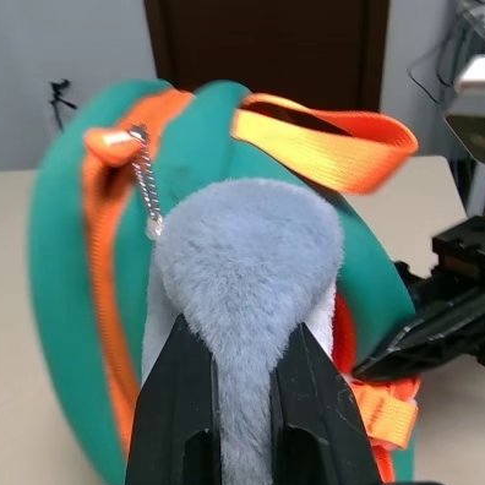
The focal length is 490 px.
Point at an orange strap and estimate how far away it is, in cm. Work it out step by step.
Position in the image: (355, 162)
Opposite edges: (233, 130), (404, 160)
Span in the image = √((404 - 233)² + (160 - 130)²) = 174 px
Actual span ≈ 6.9 cm
Distance from the camera = focal length · actual span / span in the image = 490 · 6.9 / 174 = 19.4 cm
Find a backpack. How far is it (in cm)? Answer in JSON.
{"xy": [222, 131], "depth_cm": 19.5}
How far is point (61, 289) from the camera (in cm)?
18.7
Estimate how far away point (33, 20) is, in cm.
219.5
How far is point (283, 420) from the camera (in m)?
0.083
